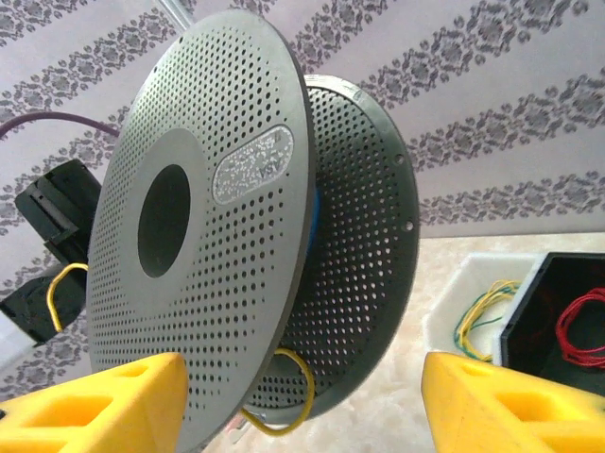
Q: How far away does the point at x=197, y=409 sit from the point where this was shot, in mm? No need to be exact.
A: 130 millimeters
Q: What's the depth to the point at x=98, y=343, in mm? No need to be exact.
A: 201 millimeters
Q: Would the point at x=469, y=431 be more than 92 millimeters from the camera in this shot?
A: no
Q: What's the camera's distance to the point at x=102, y=227, in mm? No need to be exact.
A: 233 millimeters
Q: distance camera the point at x=136, y=314
[mm] No need to be exact.
A: 176 millimeters
Q: How far away does the point at x=119, y=356 sit from the point where this was shot, in mm? No need to be exact.
A: 178 millimeters
Q: At what distance from the camera does the point at x=443, y=313 appear, in mm? No need to be exact.
A: 537 millimeters
Q: Estimate, in the real 3D scene, the distance from the point at x=136, y=314 to the point at x=443, y=313. [mm] No need to be exact.
A: 466 millimeters
